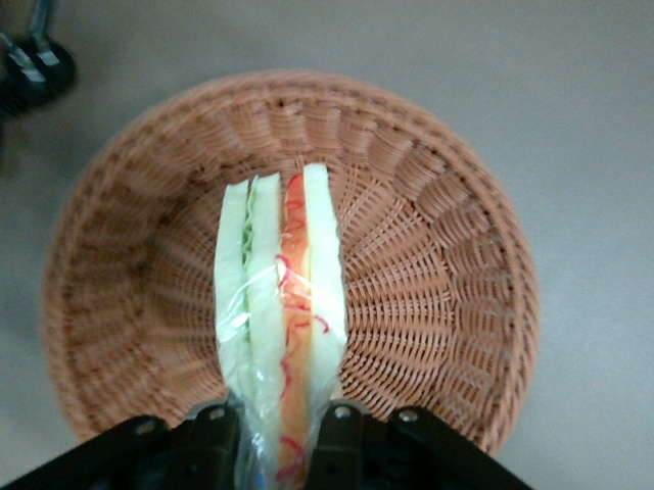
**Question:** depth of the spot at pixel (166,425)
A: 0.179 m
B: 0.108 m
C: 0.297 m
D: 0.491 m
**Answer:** B: 0.108 m

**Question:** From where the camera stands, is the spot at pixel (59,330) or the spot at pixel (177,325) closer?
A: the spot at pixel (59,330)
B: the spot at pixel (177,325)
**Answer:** A: the spot at pixel (59,330)

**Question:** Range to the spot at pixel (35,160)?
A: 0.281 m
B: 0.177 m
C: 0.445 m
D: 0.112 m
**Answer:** A: 0.281 m

